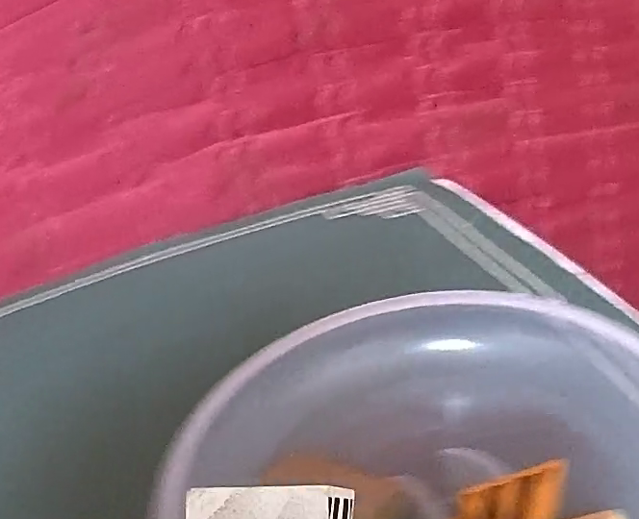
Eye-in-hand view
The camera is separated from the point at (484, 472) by twenty-three centimetres.
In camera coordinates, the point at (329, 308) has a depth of thirty-eight centimetres.
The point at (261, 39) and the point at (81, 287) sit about twenty-eight centimetres from each other.
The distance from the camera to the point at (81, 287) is fifty centimetres.
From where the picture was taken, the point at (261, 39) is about fifty-two centimetres away.
